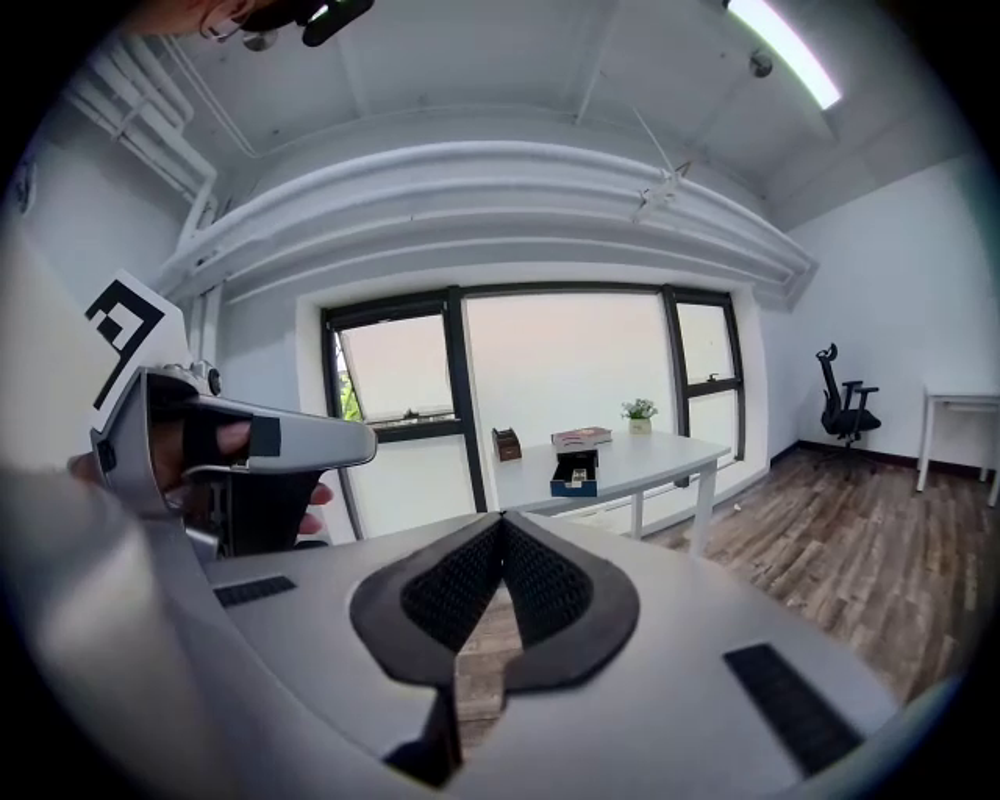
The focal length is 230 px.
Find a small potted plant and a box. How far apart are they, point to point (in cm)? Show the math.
Small potted plant: pixel (641, 413), depth: about 111.6 cm
Box: pixel (585, 460), depth: about 80.4 cm
Gap across the image: about 44.6 cm
Depth gap = 111.6 - 80.4 = 31.2 cm
Total distance = sqrt(gap across the image^2 + depth gap^2) = sqrt(44.6^2 + 31.2^2) = 54.4 cm
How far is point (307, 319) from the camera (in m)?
1.166
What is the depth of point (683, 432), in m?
1.605
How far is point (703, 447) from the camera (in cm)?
75.9
